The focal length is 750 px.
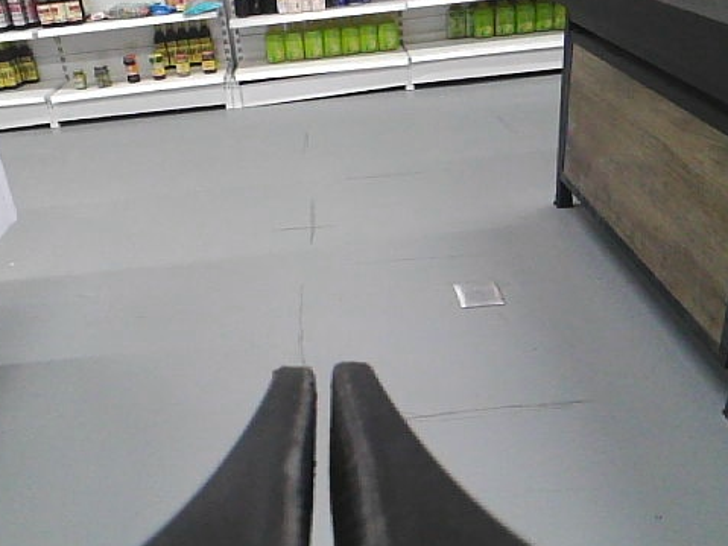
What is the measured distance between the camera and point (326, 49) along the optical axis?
3929 mm

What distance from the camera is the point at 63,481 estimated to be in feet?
4.903

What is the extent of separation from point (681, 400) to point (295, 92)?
273.7 cm

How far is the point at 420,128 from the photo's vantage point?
3.299 m

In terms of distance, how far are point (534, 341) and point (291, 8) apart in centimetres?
255.2

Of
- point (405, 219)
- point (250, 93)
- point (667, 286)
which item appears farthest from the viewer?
point (250, 93)

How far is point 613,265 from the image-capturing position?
2.103 metres

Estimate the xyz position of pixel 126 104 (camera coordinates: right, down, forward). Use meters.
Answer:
(-1.225, -0.872, 3.787)

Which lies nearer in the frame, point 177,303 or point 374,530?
point 374,530

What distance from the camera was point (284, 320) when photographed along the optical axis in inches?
77.84

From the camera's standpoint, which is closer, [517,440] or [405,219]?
[517,440]

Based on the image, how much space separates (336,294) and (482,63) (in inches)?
86.60

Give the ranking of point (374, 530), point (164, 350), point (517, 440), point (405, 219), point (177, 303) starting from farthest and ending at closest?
point (405, 219) → point (177, 303) → point (164, 350) → point (517, 440) → point (374, 530)

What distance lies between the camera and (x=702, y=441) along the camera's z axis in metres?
1.477

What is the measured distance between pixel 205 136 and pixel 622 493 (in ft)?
8.596

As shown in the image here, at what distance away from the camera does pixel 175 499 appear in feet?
4.700

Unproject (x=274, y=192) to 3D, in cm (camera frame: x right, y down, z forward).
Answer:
(-33.5, -30.0, 277.4)

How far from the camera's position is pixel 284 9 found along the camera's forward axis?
3.744 meters

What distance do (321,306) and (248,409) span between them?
0.447 metres

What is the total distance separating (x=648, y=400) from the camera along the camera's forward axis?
5.235 ft

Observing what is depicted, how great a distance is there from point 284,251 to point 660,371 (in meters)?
1.133

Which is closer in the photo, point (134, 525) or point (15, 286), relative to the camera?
point (134, 525)

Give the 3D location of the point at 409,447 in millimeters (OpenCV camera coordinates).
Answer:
(5, 21, 94)
